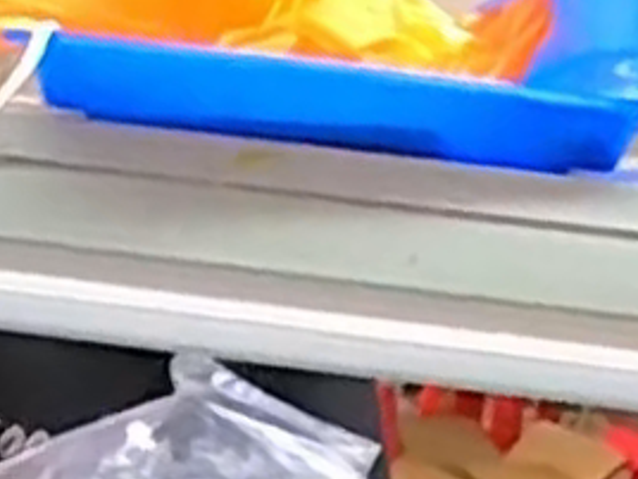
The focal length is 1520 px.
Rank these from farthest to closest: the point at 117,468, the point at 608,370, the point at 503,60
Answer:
the point at 117,468 > the point at 608,370 > the point at 503,60

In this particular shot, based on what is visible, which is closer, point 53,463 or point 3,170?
point 3,170

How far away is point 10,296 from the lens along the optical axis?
0.60m

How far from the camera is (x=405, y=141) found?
567 mm

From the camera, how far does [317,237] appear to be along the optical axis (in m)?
0.62

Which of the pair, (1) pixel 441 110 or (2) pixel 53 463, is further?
(2) pixel 53 463

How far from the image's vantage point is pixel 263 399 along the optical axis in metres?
1.08

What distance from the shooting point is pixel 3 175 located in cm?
55.5

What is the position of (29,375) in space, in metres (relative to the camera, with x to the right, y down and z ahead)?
(-0.276, 0.129, 1.459)

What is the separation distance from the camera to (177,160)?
22.84 inches

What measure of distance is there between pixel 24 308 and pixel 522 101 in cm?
21.5

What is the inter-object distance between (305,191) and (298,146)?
0.02m

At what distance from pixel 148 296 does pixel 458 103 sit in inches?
6.08

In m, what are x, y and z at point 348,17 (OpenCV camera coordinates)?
(0.013, -0.094, 0.646)

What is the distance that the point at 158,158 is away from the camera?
57.6cm

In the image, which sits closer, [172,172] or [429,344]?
[172,172]

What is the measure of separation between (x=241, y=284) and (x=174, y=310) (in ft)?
0.10

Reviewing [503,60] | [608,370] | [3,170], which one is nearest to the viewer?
[3,170]

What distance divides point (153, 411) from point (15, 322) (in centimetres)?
38.2

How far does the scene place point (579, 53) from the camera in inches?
24.43

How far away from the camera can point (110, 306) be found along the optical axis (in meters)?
0.62

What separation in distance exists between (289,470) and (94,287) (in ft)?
1.34

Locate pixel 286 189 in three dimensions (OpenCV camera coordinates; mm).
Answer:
(-13, -20, 600)
